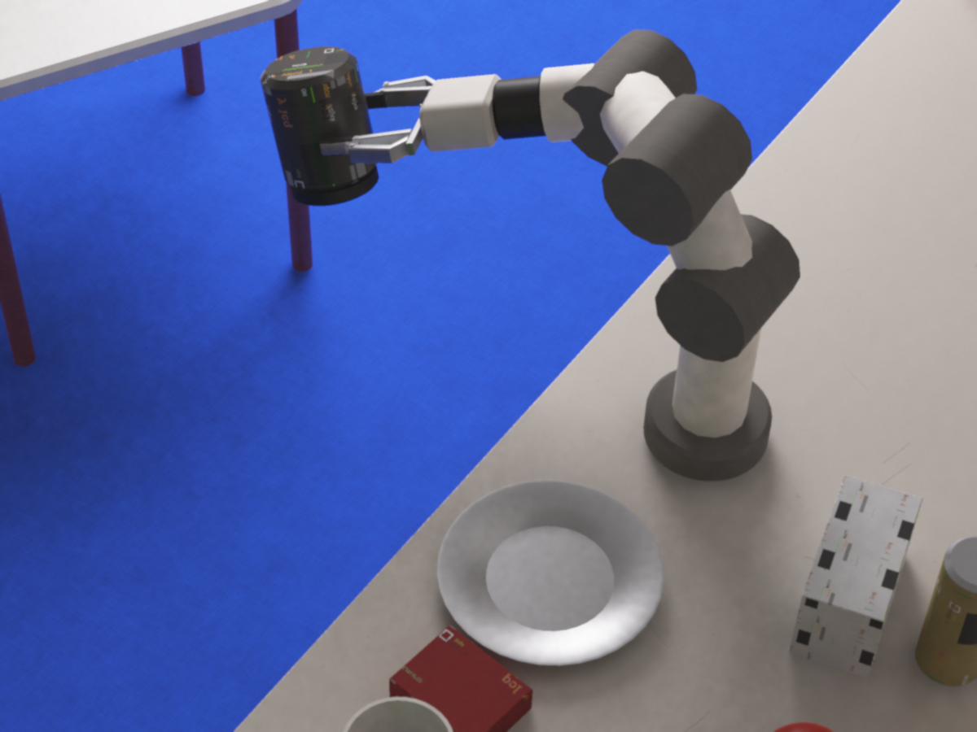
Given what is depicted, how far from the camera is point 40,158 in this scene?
289.5 centimetres

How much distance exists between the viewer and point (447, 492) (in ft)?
8.300

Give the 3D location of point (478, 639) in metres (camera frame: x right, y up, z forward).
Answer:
(-0.008, -0.215, 1.656)

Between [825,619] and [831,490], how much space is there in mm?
184

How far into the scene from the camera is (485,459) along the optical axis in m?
1.795

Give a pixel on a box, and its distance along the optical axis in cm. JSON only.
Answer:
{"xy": [855, 576], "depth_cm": 162.5}

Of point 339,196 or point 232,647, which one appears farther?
point 232,647

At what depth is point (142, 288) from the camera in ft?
8.987

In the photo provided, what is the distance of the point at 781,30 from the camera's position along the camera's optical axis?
310.4 centimetres

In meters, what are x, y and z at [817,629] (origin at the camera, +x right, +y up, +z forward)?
(0.255, -0.204, 1.636)

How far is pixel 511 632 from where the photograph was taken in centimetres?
166.8

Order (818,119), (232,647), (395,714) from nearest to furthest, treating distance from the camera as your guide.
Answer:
(395,714), (818,119), (232,647)

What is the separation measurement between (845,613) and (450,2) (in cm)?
171.9

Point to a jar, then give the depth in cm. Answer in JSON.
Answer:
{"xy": [313, 114], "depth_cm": 180.0}

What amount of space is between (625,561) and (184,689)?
2.609 ft

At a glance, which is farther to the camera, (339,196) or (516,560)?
(339,196)

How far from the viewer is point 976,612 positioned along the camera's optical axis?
5.164 ft

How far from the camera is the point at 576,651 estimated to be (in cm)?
165.4

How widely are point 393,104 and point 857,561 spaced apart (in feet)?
1.928
